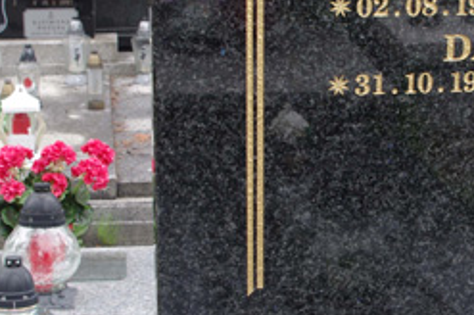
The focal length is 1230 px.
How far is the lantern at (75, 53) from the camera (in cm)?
576.8
